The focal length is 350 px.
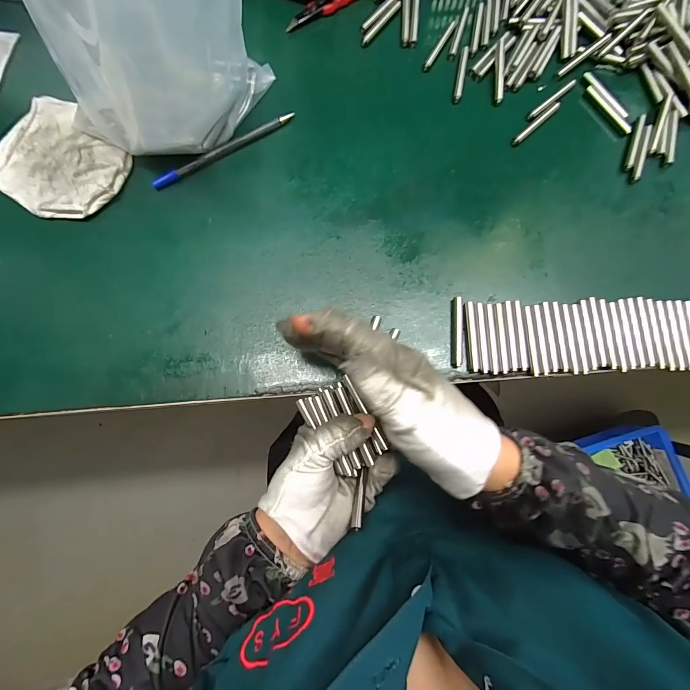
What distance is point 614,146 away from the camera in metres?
0.332

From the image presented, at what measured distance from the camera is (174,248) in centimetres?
30.5

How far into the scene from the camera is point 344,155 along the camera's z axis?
0.319m

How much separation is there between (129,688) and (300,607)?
0.406 ft

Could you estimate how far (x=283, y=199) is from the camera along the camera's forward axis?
12.31 inches

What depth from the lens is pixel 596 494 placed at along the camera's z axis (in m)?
0.201

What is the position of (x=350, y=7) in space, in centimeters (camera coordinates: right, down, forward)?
(0.5, -34.1, 35.1)

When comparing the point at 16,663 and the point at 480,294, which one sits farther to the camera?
the point at 16,663

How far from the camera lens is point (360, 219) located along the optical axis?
1.010ft

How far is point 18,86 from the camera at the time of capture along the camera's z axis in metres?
0.339

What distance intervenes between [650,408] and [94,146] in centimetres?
131.0

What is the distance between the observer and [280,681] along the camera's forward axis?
0.511ft

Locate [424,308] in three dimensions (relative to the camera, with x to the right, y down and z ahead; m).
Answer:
(0.067, -0.031, 0.294)

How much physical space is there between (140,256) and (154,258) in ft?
0.039

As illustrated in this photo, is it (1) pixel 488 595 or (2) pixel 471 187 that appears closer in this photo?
(1) pixel 488 595

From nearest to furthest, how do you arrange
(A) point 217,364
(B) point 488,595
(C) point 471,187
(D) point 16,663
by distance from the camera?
(B) point 488,595 < (A) point 217,364 < (C) point 471,187 < (D) point 16,663

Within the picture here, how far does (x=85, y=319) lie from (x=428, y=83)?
381mm

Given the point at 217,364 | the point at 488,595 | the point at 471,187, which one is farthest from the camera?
the point at 471,187

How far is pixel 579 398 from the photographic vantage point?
1.177 meters

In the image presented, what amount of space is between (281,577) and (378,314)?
19.9cm

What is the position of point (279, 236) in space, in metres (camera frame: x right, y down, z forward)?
(-0.058, -0.096, 0.307)

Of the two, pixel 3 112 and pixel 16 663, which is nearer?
pixel 3 112

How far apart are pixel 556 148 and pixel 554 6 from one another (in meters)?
0.150
